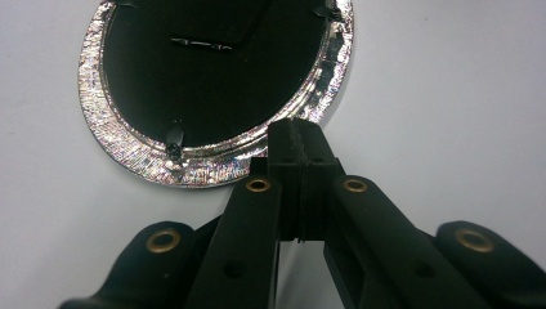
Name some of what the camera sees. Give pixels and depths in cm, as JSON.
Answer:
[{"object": "small black clip", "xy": [174, 138], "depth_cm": 10.8}, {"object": "disc", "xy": [129, 160], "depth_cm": 10.8}]

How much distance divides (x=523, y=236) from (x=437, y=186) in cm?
3.3

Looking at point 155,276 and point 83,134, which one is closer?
point 155,276

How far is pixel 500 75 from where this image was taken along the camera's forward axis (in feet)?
0.437

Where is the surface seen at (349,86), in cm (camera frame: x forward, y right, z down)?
(12.9, 3.5, -3.1)

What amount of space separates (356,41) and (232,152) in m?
0.091

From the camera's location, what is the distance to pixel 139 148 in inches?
4.30

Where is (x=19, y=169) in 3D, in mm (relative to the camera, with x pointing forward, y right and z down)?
(109, -100, 6)

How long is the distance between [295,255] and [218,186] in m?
0.037

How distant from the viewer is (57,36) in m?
0.140

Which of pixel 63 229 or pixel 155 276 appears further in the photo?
pixel 63 229

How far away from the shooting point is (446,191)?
10.8 cm

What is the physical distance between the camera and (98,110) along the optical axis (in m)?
0.117

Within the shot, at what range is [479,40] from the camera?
143 mm

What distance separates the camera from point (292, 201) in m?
0.078

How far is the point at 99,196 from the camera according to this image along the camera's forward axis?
4.14 inches
